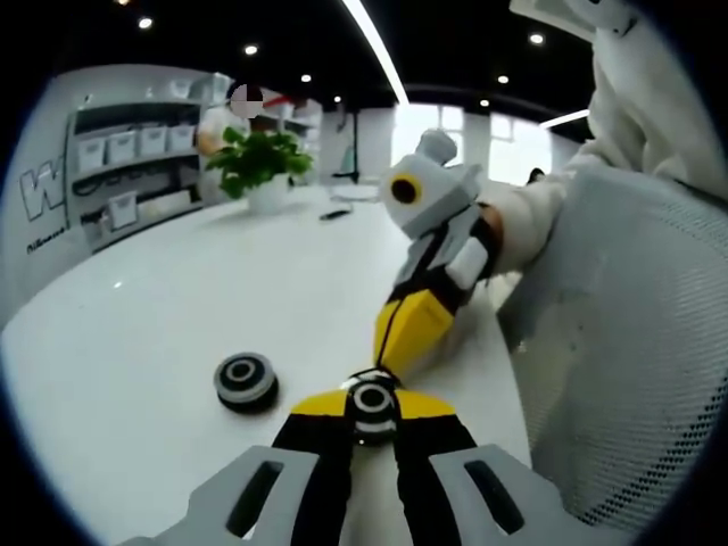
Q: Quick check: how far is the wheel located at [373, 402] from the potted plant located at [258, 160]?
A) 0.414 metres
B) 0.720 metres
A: B)
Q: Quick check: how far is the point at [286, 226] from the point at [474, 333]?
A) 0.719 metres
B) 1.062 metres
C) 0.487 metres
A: C)
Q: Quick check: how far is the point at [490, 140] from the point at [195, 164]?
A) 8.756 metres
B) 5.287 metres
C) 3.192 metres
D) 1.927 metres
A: B)
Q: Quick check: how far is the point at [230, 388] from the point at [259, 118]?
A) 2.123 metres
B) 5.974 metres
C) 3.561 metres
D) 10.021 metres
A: C)
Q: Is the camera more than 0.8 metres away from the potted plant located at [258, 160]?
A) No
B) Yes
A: A)
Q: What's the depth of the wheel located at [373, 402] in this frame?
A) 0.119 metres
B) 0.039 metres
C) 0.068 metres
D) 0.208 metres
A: A)
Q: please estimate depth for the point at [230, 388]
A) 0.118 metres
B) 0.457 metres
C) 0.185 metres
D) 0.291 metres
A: A)
